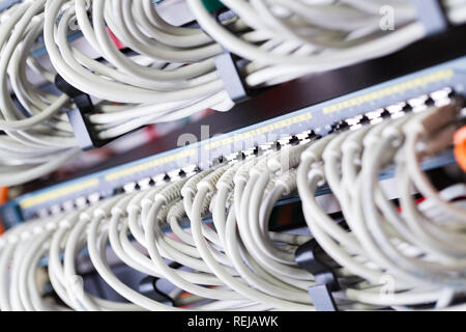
What width must the gripper clear to close on the black plastic clip near x=80, y=115 in mm? Number only. Answer: 15
What's the distance to the black plastic clip near x=80, y=115 from the camera position in mm? Number only. Answer: 456
